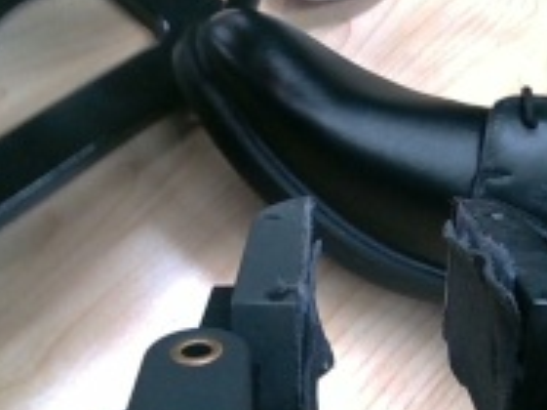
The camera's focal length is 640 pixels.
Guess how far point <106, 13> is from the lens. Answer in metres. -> 0.33 meters
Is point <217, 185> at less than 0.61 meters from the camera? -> yes
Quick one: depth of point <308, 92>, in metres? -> 0.25 meters
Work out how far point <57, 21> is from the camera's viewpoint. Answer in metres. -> 0.32 meters
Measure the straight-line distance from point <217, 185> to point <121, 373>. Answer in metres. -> 0.10 meters
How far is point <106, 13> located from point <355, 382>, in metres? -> 0.22 meters
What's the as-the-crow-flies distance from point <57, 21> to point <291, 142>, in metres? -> 0.15 meters
